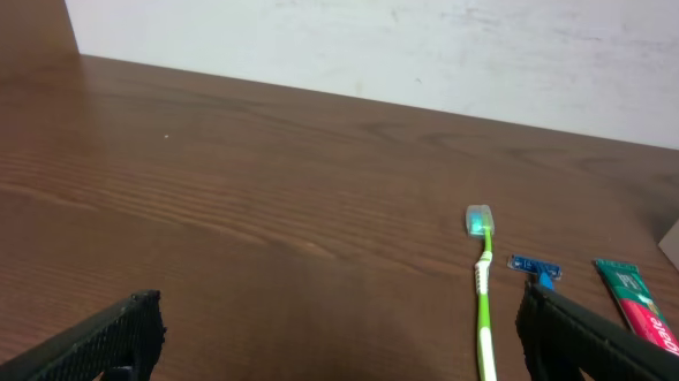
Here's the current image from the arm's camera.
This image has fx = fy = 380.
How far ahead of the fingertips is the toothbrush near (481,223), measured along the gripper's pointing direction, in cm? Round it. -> 23 centimeters
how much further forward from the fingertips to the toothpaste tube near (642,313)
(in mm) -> 134 millimeters
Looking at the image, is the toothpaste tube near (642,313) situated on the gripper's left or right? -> right
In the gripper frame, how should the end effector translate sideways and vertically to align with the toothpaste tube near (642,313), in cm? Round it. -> 23 centimeters right and 14 centimeters down
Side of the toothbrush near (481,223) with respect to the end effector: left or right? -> right
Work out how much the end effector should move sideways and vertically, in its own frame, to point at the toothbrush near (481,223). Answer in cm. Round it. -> 14 centimeters right and 13 centimeters down
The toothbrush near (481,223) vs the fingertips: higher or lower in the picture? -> higher
